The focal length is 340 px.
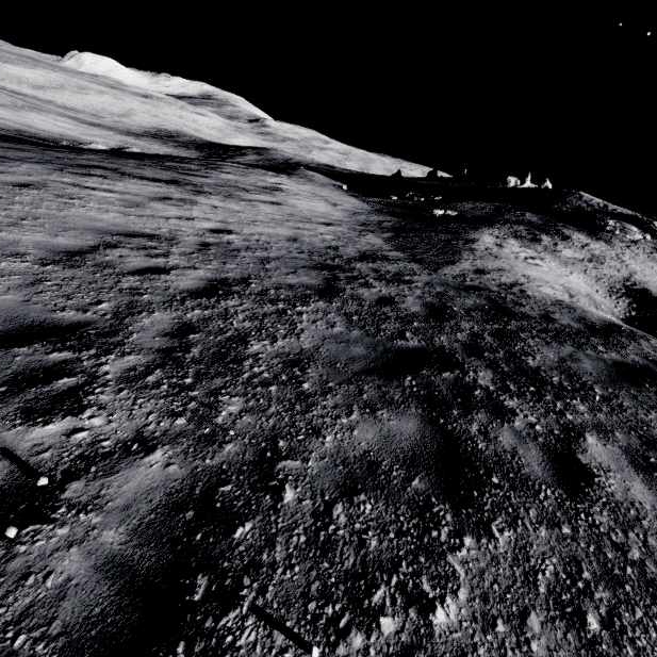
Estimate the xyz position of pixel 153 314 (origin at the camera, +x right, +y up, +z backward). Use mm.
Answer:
(-2132, 172, -4114)

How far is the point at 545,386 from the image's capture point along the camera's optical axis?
459 cm

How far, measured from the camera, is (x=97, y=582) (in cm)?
164

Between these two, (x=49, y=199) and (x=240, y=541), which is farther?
(x=49, y=199)

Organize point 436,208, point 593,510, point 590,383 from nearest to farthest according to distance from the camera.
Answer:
point 593,510 < point 590,383 < point 436,208

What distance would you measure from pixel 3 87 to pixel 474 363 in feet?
371

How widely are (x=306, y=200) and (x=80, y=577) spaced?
18.3m

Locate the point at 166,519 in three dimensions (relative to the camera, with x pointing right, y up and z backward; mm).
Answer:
(-944, -1107, -1980)

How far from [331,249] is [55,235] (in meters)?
6.39

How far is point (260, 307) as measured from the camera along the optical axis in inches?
199

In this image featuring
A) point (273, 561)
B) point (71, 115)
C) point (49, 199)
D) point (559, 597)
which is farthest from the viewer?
point (71, 115)

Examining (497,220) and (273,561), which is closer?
(273,561)

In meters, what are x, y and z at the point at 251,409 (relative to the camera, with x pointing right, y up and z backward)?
(-0.68, -0.71, -3.00)

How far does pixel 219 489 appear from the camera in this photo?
87.6 inches

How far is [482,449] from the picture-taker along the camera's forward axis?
3.12m

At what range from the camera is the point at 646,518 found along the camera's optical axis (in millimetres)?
2750

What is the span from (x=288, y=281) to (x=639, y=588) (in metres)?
5.63

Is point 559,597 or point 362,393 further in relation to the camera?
point 362,393

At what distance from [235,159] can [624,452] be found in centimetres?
7445

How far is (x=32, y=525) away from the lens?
1811 millimetres

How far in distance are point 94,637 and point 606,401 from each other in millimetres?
5540

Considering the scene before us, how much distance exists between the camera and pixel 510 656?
1.71 meters

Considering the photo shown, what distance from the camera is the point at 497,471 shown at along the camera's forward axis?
114 inches
